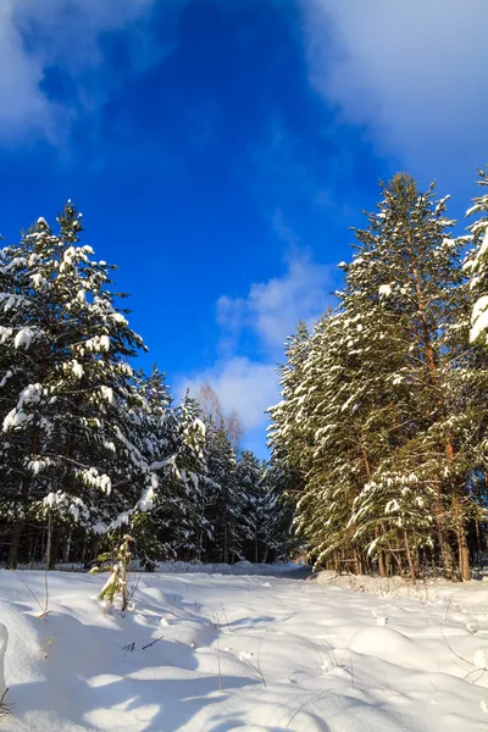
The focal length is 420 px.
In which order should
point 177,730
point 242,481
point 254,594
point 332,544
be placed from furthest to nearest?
point 242,481 > point 332,544 > point 254,594 > point 177,730

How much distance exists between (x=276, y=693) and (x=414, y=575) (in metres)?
10.1

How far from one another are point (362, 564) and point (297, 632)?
53.8 ft

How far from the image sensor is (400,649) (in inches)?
150

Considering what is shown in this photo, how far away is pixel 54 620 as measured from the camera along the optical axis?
2.87 m

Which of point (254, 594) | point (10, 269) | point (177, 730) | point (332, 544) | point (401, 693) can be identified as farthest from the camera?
point (332, 544)

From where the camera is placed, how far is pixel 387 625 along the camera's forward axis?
480 centimetres

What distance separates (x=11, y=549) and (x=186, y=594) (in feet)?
19.5

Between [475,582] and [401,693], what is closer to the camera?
[401,693]

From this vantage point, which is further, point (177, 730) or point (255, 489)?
point (255, 489)

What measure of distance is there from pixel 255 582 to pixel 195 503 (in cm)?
1641

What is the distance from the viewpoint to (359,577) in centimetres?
1405

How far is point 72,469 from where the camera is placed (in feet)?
34.8

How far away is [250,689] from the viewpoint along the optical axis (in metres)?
2.77

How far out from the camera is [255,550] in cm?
4409

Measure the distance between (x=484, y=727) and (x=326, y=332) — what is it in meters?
15.2

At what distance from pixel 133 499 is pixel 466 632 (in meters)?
10.6

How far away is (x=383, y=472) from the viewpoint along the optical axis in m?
11.1

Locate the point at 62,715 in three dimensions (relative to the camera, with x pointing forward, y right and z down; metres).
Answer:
(2.11, -0.91, 1.76)

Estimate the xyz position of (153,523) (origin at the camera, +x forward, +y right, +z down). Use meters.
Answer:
(11.26, -2.44, 4.25)

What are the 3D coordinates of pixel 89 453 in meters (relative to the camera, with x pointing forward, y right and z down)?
(12.50, -4.61, 2.60)

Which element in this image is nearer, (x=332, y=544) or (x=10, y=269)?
(x=10, y=269)

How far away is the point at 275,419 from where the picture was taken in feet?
76.8
